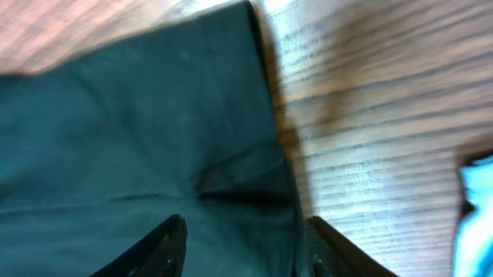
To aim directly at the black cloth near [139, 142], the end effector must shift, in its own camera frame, up.
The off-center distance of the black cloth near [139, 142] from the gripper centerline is 5.8 cm left.
